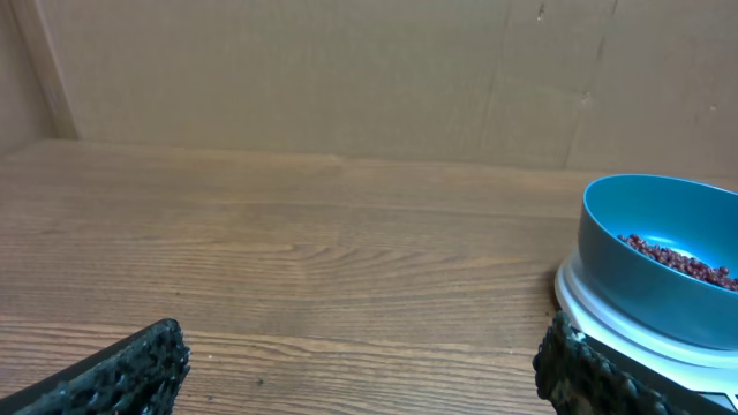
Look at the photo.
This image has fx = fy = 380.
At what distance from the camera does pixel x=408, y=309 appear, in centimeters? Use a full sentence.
The distance between the lens and pixel x=408, y=309 is 33.1 cm.
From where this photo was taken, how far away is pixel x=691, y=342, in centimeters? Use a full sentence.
The camera is separated from pixel x=691, y=342 by 25.8 cm.
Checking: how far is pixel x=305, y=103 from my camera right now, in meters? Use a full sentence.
From the lens, pixel x=305, y=103 is about 0.580 m away.
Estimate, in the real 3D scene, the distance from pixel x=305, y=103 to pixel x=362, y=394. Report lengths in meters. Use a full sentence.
Between pixel x=305, y=103 and pixel x=362, y=394, the distance is 0.445 m.
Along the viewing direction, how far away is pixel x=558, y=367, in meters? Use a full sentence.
Along the camera's viewing axis, pixel x=558, y=367 is 0.092 m out.
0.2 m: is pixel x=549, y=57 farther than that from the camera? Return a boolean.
True
